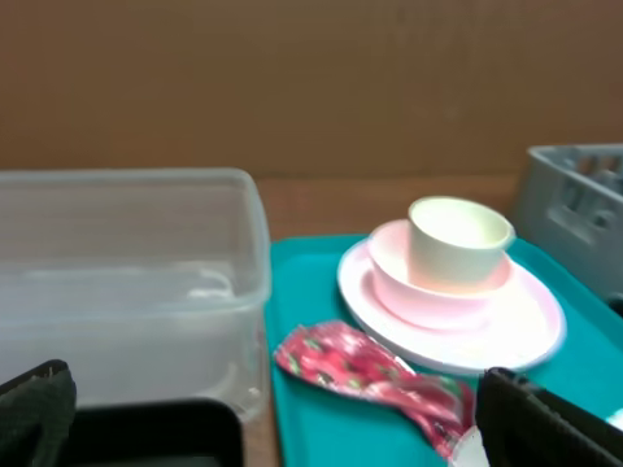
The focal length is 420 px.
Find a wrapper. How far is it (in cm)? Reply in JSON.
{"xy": [373, 370], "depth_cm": 29.2}
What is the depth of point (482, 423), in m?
0.094
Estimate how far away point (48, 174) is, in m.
0.364
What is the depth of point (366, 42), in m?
0.554
